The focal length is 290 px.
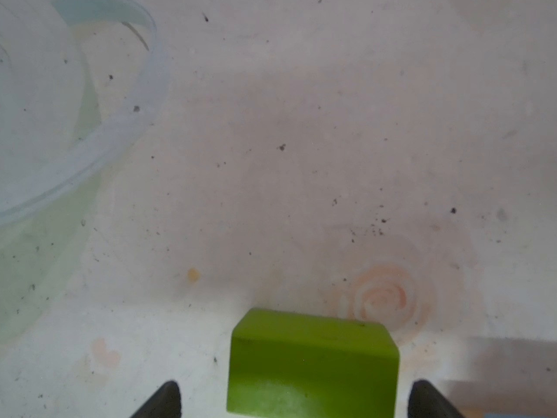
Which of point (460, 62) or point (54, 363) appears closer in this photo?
point (460, 62)

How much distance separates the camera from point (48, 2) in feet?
0.52

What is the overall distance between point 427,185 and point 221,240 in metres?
0.10

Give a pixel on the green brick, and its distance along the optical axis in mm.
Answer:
(313,374), 100 mm

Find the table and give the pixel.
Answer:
[383, 135]

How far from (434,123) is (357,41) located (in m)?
0.05

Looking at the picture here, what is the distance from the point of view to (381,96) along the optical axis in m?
0.13

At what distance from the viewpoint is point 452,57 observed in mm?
126

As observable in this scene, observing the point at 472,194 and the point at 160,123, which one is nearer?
the point at 472,194

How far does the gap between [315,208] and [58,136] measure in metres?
0.13

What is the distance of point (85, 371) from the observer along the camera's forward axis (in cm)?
14.6

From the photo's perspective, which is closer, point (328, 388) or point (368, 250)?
point (328, 388)

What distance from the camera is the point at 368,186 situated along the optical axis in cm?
12.9

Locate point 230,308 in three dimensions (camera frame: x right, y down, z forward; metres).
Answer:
(-0.022, 0.044, 0.136)

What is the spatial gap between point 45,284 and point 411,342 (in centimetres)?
17.9

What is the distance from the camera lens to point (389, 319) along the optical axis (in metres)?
0.12

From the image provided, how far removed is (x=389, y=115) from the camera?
0.13 metres

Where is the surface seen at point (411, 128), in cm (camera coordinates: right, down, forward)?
(5.8, -3.2, 12.7)

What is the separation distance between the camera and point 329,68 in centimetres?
13.4
